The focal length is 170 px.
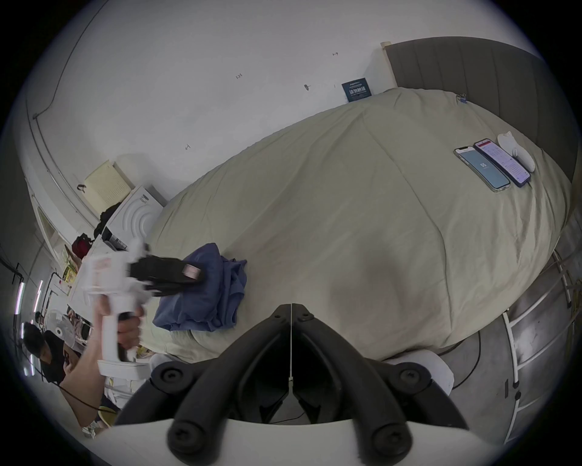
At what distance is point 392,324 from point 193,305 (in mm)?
272

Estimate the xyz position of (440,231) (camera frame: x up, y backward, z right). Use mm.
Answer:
(2, -185, 212)

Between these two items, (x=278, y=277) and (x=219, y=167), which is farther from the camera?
(x=219, y=167)

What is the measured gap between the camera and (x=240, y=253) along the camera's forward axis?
1.158 feet

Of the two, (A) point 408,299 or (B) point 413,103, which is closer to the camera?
(A) point 408,299

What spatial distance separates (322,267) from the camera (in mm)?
248

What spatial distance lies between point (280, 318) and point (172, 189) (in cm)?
177.2

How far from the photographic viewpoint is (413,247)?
7.76 inches

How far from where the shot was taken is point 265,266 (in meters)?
0.30

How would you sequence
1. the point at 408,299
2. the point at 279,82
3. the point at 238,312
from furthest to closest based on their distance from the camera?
1. the point at 279,82
2. the point at 238,312
3. the point at 408,299

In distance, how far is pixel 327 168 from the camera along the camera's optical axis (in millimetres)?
396

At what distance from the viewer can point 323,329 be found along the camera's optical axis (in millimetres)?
75

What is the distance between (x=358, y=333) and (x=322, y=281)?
8.7 cm

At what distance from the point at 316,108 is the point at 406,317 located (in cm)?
121.1

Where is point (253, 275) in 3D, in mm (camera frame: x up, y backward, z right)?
(-75, -299, -68)

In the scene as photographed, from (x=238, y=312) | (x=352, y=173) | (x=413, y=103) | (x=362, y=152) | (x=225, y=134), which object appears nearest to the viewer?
(x=238, y=312)

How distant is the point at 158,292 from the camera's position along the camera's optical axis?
190mm

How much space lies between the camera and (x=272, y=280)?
27.4 centimetres

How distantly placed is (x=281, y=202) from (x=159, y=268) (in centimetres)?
28.5

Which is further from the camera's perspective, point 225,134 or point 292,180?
point 225,134

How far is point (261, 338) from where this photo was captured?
70 millimetres

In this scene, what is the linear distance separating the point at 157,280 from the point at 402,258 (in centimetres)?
33.7

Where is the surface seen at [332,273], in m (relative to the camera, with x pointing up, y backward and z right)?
(-0.057, -0.234, 0.059)
